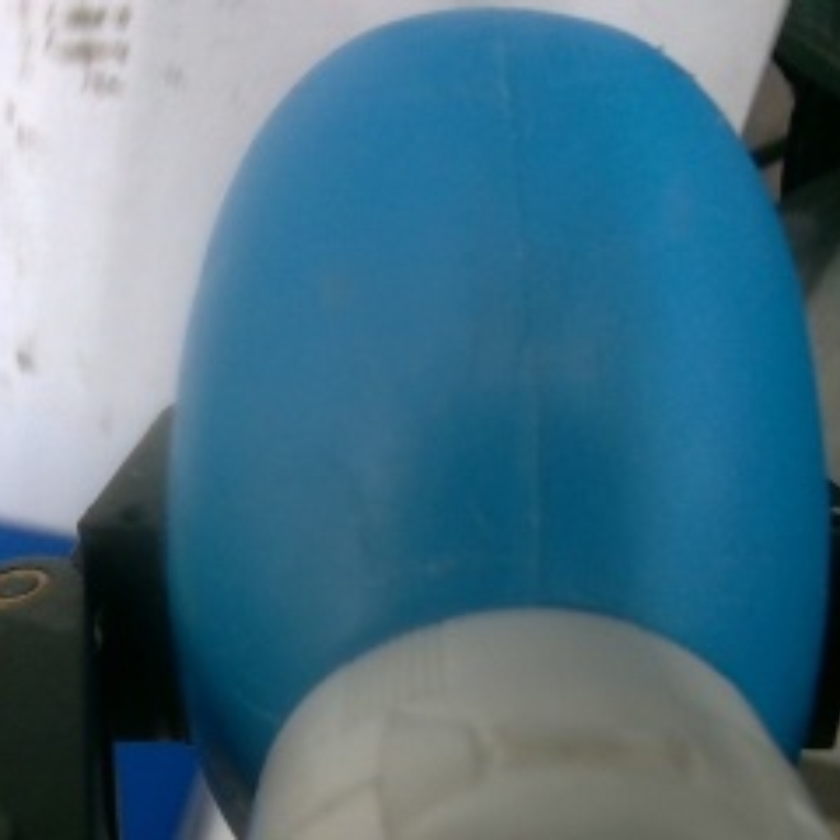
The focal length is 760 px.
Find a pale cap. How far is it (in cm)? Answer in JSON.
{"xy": [537, 750], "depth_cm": 5.0}
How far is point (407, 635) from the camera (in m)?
0.062
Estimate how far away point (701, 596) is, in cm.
6.6
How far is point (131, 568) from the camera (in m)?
0.081
